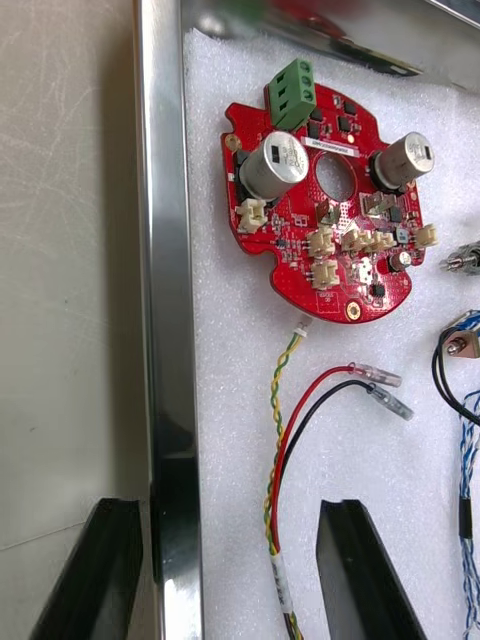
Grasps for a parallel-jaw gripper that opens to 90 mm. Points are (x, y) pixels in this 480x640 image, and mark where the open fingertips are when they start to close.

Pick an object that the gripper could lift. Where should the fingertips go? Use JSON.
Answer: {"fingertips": [[255, 82], [419, 179]]}

